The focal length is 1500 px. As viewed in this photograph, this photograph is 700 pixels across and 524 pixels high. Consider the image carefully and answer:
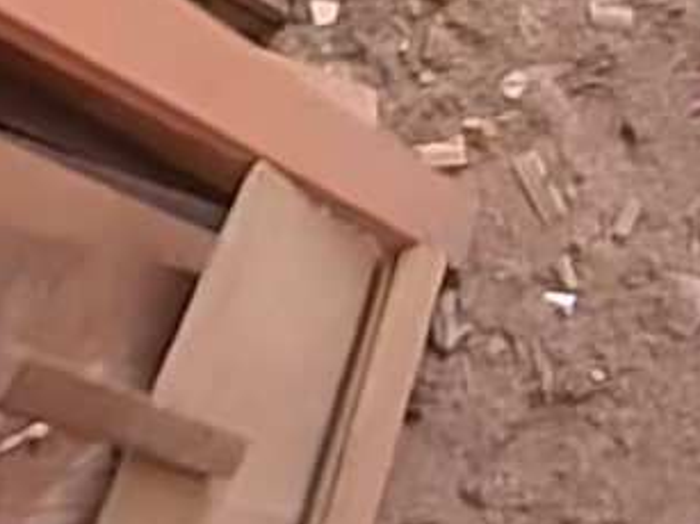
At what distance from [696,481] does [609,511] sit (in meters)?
0.089

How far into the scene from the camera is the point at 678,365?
1.450 m

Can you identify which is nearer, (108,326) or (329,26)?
(108,326)

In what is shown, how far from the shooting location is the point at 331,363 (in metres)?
1.360

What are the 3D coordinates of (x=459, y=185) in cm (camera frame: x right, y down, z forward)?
(11.0, -7.6, 150.0)

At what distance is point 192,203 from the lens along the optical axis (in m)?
1.146

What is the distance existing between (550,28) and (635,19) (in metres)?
0.087

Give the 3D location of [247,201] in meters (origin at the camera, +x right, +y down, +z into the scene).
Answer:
(-0.075, -0.046, 1.141)

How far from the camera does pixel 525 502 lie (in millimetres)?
1458

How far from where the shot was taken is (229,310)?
1.164 metres

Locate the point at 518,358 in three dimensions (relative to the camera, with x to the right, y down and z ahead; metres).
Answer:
(0.166, 0.096, 1.473)

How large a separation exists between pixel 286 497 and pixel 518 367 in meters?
0.271

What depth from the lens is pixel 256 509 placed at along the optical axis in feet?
4.260

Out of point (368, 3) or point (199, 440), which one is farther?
point (368, 3)

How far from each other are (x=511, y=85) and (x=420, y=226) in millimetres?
220

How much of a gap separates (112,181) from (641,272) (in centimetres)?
57.5

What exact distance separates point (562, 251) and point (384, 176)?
24.2 cm

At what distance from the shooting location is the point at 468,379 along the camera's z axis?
147.9cm

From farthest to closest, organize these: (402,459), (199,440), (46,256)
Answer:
(402,459) → (199,440) → (46,256)

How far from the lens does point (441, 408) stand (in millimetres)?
1483

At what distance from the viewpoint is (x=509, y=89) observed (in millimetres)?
1509

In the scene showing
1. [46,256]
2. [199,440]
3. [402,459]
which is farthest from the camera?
[402,459]

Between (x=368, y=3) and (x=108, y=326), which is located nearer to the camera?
(x=108, y=326)
